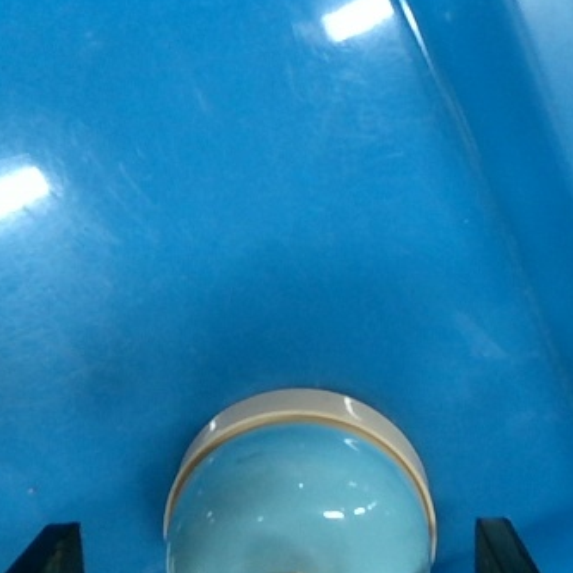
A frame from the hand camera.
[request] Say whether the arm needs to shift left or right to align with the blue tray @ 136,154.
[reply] Left.
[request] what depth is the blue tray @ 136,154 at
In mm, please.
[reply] 149 millimeters.
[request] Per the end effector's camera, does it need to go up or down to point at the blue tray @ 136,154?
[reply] Up.
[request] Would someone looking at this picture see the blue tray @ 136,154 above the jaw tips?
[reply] Yes.
